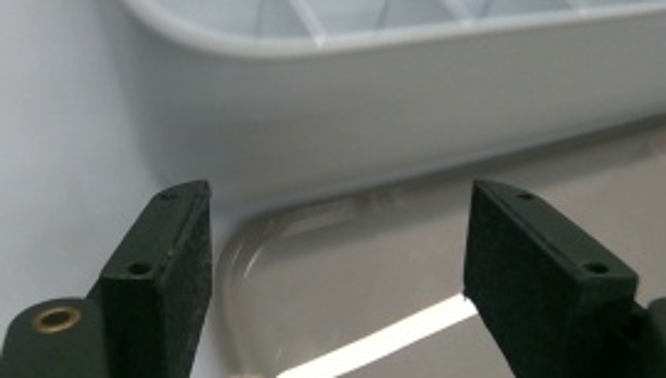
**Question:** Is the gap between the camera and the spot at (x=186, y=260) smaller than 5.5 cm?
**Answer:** No.

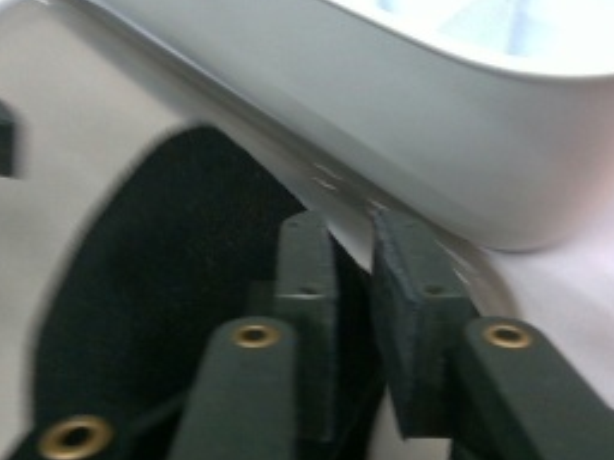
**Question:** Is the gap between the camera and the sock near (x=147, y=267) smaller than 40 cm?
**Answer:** Yes.

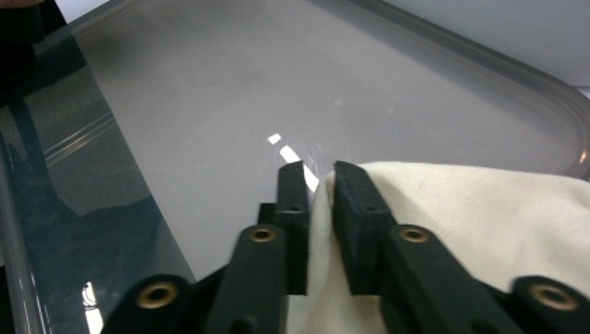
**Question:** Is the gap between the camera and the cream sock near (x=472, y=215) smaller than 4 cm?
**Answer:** No.

